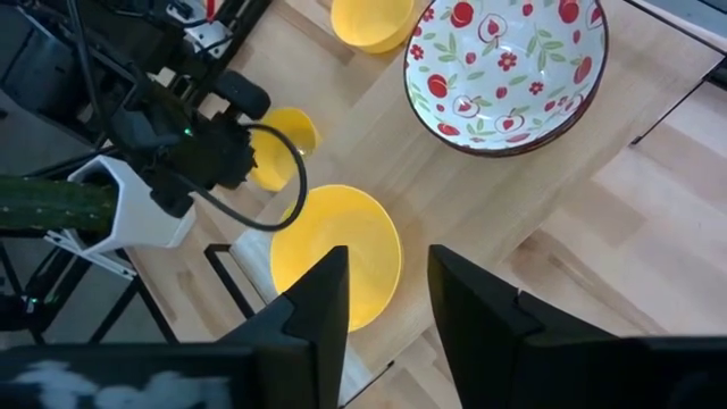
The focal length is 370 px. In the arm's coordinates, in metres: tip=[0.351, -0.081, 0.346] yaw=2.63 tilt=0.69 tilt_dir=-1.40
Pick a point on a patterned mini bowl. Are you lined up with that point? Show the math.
Patterned mini bowl: at (506, 61)
Spot straight below the gripper: (513, 263)
Offset right in the picture: about 0.019 m
Offset up in the picture: about 0.145 m
Picture right, in the arm's axes = (cos(yaw), sin(yaw)) = (cos(2.63), sin(2.63)) = (-0.872, 0.490)
Picture up, in the arm's axes = (-sin(yaw), cos(yaw)) = (-0.490, -0.872)
Move = offset right * picture right + offset up * picture up = 0.019 * (-0.872, 0.490) + 0.145 * (-0.490, -0.872) = (-0.088, -0.117) m
Target = tip + move = (0.351, -0.081) + (-0.088, -0.117) = (0.263, -0.198) m
Distance to move = sqrt((-0.088)^2 + (-0.117)^2) = 0.146 m
Lined up (within 0.02 m)? 0.146 >= 0.02, so no
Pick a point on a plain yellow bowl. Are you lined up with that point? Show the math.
Plain yellow bowl: at (344, 219)
Spot straight below the gripper: (513, 263)
Offset right in the picture: about -0.123 m
Offset up in the picture: about 0.038 m
Picture right, in the arm's axes = (cos(yaw), sin(yaw)) = (cos(2.63), sin(2.63)) = (-0.872, 0.490)
Picture up, in the arm's axes = (-sin(yaw), cos(yaw)) = (-0.490, -0.872)
Move = offset right * picture right + offset up * picture up = -0.123 * (-0.872, 0.490) + 0.038 * (-0.490, -0.872) = (0.089, -0.093) m
Target = tip + move = (0.351, -0.081) + (0.089, -0.093) = (0.440, -0.174) m
Distance to move = sqrt(0.089^2 + (-0.093)^2) = 0.129 m
Lined up (within 0.02 m)? 0.129 >= 0.02, so no
